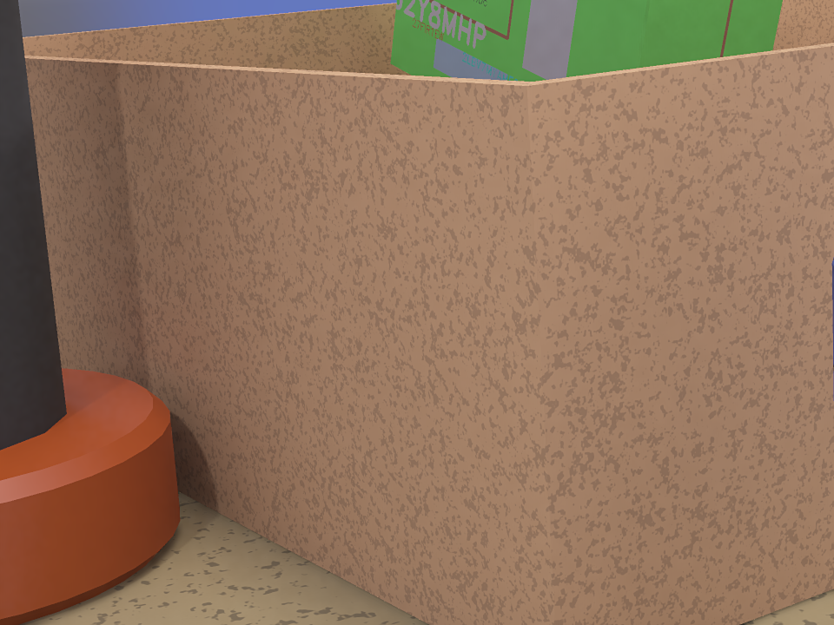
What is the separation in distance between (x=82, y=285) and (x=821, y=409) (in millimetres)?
238

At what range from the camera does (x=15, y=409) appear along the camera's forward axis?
40.4cm

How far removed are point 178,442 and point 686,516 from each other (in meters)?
0.172

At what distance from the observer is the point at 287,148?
0.382m

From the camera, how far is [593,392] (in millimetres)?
323

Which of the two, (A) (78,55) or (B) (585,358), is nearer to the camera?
(B) (585,358)

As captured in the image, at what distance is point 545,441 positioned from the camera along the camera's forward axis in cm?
31.8

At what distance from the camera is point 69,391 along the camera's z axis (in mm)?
452

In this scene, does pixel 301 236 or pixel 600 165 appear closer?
pixel 600 165

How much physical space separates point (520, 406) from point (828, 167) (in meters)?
0.087

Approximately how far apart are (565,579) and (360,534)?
0.073m

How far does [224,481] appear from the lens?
443 millimetres

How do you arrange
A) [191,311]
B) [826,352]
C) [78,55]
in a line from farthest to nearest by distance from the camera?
[78,55], [191,311], [826,352]

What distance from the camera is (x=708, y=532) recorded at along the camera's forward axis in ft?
1.137

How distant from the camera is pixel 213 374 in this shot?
0.437m

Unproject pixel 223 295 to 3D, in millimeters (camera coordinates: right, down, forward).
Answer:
(-49, -4, 424)

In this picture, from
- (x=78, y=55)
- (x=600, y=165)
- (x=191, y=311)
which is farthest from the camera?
(x=78, y=55)

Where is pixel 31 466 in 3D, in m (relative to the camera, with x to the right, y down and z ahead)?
(-0.089, 0.036, 0.386)

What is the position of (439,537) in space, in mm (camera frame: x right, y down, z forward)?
(5, 48, 357)

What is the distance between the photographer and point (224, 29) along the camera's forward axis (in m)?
0.703

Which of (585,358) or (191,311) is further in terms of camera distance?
(191,311)

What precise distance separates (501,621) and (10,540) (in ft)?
0.377

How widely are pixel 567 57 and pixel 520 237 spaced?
323 mm
